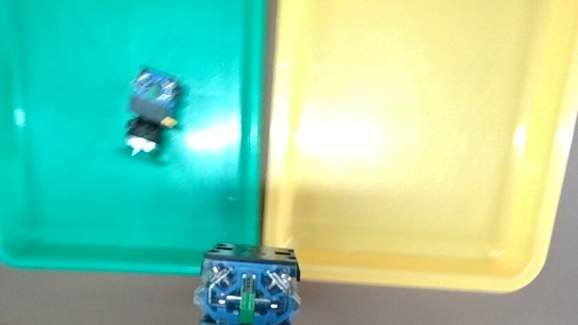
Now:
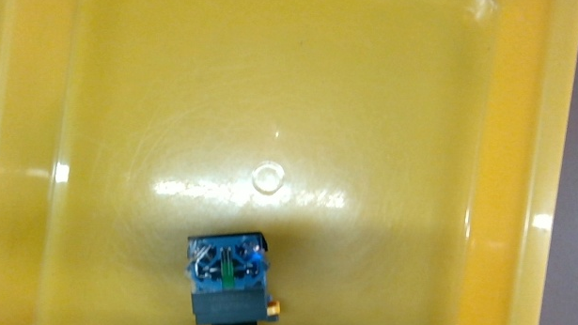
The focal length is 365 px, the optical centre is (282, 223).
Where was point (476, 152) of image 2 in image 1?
[538, 50]
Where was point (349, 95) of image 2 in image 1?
[465, 21]
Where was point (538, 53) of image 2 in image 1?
out of view
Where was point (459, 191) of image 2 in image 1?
[527, 74]
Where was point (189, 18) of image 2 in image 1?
out of view
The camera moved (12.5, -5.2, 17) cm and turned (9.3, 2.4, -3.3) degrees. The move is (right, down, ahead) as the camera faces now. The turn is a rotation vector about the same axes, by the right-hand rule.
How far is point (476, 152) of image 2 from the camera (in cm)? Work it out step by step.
In image 1: (538, 50)
Lens distortion: small
With the camera's turn undone = (538, 50) rotated by (-9.3, -2.4, 3.3) degrees = (510, 134)
Parallax in x = 510 - 476 = 34 px
Pixels from centre = 510 - 282 = 228 px
Depth = (focal length * move right - pixels from centre * move ahead) / parallax = (365 * 12.5 - 228 * 17) / 34 = (4562.5 - 3876) / 34 = 686.5 / 34 = 20.2 cm
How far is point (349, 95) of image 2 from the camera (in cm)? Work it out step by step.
In image 1: (465, 21)
Lens distortion: small
With the camera's turn undone = (465, 21) rotated by (-9.3, -2.4, 3.3) degrees = (443, 105)
Parallax in x = 443 - 349 = 94 px
Pixels from centre = 443 - 282 = 161 px
Depth = (focal length * move right - pixels from centre * move ahead) / parallax = (365 * 12.5 - 161 * 17) / 94 = (4562.5 - 2737) / 94 = 1825.5 / 94 = 19.4 cm
